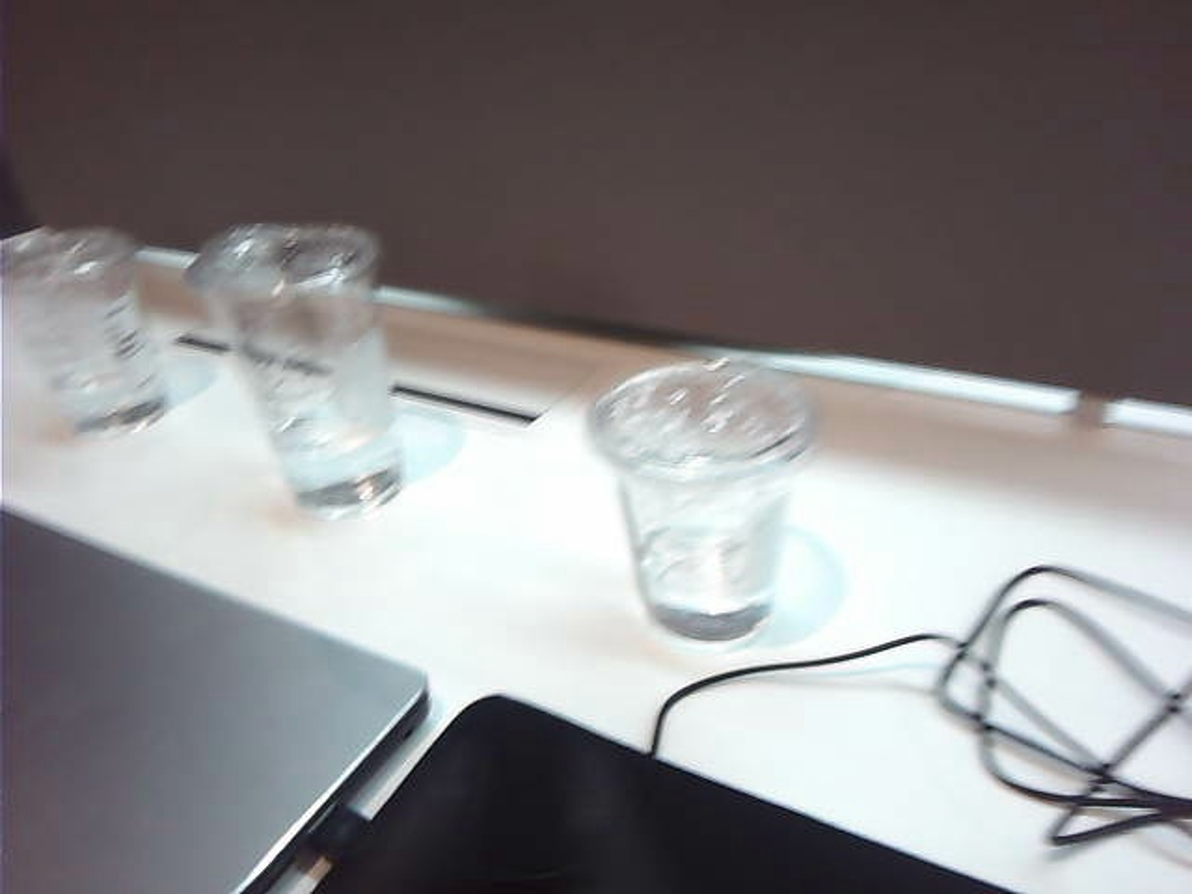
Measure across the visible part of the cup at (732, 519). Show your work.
Real size ≈ 11.9 cm
Endpoints: (684, 365), (764, 619)
Size in pixels = √((764 − 684)² + (619 − 365)²) = 266 px
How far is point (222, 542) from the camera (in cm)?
47.5
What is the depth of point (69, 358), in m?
0.56
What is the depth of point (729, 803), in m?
0.30
